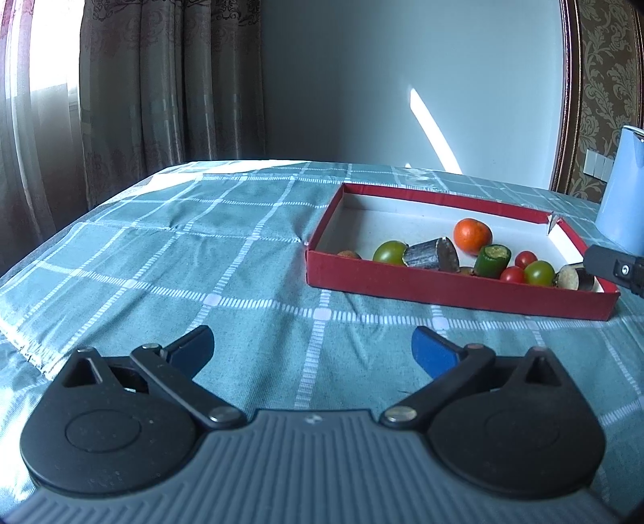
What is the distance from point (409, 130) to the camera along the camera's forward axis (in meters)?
1.04

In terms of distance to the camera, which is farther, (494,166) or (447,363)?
(494,166)

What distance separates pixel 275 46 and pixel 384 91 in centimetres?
52.0

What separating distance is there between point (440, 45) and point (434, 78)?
140mm

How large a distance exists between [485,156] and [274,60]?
3.104ft

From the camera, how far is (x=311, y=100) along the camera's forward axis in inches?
44.51

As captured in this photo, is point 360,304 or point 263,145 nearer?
point 360,304

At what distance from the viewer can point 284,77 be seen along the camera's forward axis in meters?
1.12

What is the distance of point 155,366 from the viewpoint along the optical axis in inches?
3.08

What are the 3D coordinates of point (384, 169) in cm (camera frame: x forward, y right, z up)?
(58.8, 14.6, 17.7)

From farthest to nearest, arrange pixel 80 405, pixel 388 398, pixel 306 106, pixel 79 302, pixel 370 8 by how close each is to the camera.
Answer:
pixel 306 106 > pixel 370 8 > pixel 79 302 > pixel 388 398 > pixel 80 405

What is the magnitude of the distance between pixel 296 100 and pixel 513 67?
0.89m

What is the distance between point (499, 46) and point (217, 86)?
1091 millimetres

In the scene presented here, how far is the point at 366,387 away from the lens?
0.537 feet

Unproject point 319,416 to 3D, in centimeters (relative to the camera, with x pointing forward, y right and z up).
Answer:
(6.0, 0.1, -3.6)

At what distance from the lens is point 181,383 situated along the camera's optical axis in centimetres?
7.1

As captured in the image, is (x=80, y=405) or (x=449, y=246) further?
(x=449, y=246)

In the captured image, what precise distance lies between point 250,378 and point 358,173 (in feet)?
1.54

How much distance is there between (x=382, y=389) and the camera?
0.16m

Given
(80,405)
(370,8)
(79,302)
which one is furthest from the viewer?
(370,8)

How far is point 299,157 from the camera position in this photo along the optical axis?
1.28 metres

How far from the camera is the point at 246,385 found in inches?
6.35

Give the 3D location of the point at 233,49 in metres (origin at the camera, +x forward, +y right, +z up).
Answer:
(0.951, -0.315, 0.812)
